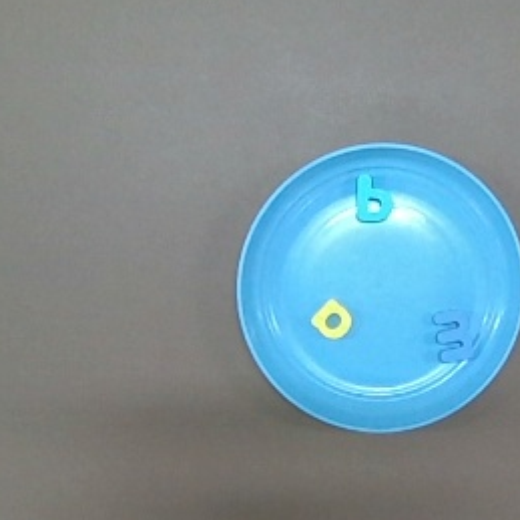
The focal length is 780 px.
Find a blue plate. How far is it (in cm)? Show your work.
Pixel: (384, 290)
Endpoints: (382, 145), (382, 430)
Span in the image = 430 - 145 = 285 px
Actual span ~ 19.5 cm
Depth = focal length * actual span / span in the image = 780 * 19.5 / 285 = 53.4 cm
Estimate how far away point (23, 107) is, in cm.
53.1
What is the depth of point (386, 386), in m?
0.557
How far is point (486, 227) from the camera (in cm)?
52.9
